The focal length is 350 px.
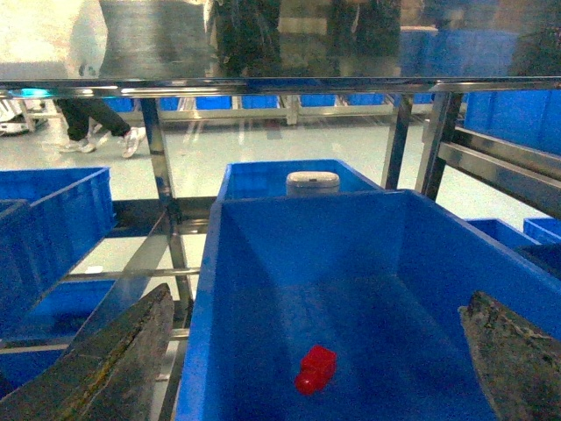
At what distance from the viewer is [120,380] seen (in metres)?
0.07

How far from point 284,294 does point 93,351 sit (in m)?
0.56

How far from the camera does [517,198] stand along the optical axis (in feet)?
2.37

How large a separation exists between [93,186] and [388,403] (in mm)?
836

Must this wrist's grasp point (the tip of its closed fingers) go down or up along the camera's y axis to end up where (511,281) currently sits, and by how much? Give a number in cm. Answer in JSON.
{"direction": "down", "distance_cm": 4.8}

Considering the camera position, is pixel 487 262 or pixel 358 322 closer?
pixel 487 262

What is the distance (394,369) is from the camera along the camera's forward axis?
0.46 metres

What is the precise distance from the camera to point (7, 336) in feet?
1.84

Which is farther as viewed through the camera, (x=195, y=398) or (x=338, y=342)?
(x=338, y=342)

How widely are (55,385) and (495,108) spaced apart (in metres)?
1.07

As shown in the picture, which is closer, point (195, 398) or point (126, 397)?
point (126, 397)

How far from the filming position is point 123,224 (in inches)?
41.17

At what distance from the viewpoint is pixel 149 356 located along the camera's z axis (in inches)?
3.32

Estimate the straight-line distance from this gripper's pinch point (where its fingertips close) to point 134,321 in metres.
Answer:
0.05

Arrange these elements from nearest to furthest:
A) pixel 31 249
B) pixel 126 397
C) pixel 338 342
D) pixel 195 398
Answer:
pixel 126 397
pixel 195 398
pixel 338 342
pixel 31 249

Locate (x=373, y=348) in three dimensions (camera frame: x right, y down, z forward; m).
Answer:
(0.121, 0.186, 0.500)

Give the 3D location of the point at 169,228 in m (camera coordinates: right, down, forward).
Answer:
(-0.339, 0.030, 0.999)

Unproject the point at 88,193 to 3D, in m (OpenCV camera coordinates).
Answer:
(-0.496, -0.061, 0.862)

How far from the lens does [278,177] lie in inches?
40.25

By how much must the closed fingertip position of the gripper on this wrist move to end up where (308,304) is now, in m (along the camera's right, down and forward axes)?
(0.025, 0.124, 0.494)

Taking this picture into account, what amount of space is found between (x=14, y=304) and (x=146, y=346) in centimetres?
63.7

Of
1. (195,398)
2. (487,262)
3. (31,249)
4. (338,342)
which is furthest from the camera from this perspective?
(31,249)

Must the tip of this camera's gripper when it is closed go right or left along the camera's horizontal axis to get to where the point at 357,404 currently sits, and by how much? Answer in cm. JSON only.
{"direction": "right", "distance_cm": 7.2}

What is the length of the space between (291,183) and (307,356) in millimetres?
492

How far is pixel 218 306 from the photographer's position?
0.37 meters

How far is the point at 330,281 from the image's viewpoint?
2.146ft

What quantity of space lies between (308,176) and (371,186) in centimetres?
17.9
